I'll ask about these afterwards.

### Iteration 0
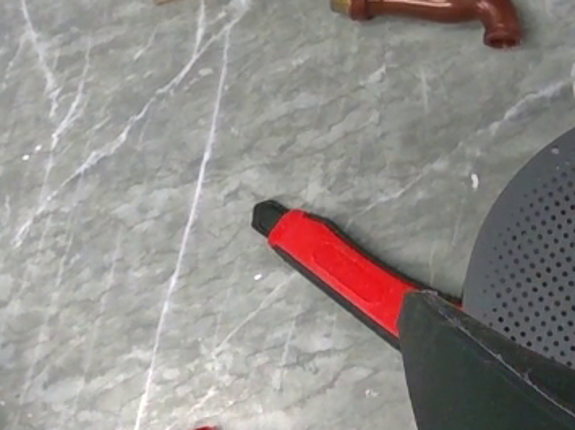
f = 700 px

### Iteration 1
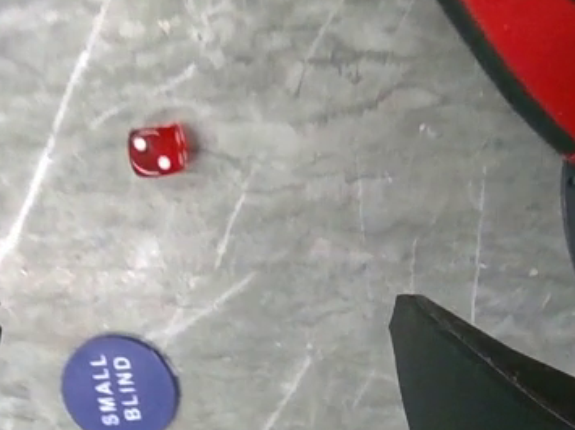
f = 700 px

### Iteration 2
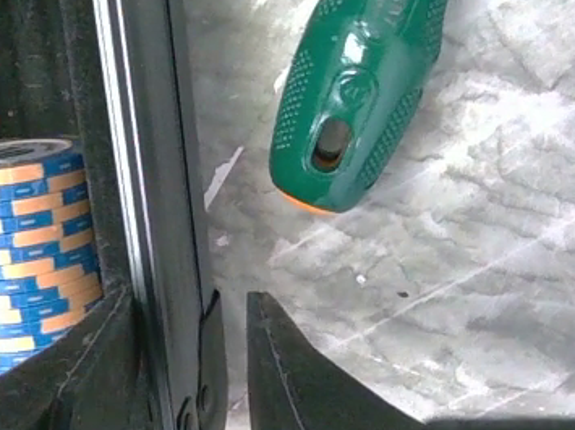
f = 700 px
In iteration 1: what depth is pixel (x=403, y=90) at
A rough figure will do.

I'd estimate 10 inches.

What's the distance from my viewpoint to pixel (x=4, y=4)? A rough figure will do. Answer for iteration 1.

Depth: 10 inches.

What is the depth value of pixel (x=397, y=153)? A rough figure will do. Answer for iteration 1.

It's 10 inches away.

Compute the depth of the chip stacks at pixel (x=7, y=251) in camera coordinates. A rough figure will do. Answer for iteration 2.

Looks like 5 inches.

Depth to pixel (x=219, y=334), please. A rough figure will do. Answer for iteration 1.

Approximately 11 inches.

